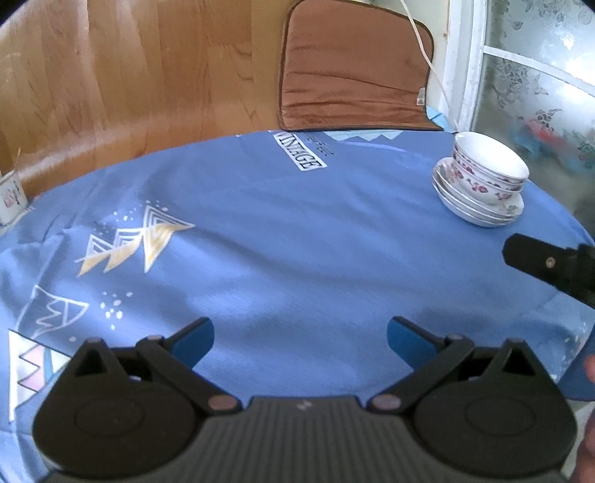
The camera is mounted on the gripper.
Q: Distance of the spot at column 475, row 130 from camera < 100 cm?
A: yes
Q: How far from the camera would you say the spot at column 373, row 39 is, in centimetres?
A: 44.8 cm
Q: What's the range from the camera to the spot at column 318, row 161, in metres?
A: 0.362 m
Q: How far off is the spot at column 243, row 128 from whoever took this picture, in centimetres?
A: 51.6 cm
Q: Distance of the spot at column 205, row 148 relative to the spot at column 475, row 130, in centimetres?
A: 67.5 cm
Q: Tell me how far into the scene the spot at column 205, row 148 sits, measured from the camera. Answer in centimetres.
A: 42.7 cm
